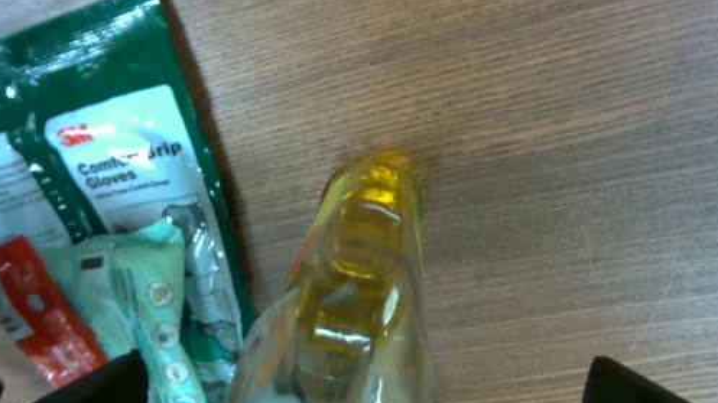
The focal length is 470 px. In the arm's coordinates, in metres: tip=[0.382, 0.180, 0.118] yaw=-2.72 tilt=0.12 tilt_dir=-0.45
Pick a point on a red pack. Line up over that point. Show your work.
Red pack: at (5, 273)
Going straight down, the gripper lands at: (388, 192)
Error right in the picture ~ -0.156 m
Error up in the picture ~ -0.025 m
Picture right, in the arm's axes = (cos(yaw), sin(yaw)) = (cos(-2.72), sin(-2.72)) = (-0.912, -0.409)
Picture up, in the arm's axes = (-sin(yaw), cos(yaw)) = (0.409, -0.912)
Move = error right * picture right + error up * picture up = -0.156 * (-0.912, -0.409) + (-0.025) * (0.409, -0.912) = (0.132, 0.087) m
New position = tip + move = (0.382, 0.180) + (0.132, 0.087) = (0.514, 0.267) m
Length of the move = sqrt(0.132**2 + 0.087**2) = 0.158 m
Lined up already (within 0.02 m)? 0.158 >= 0.02, so no
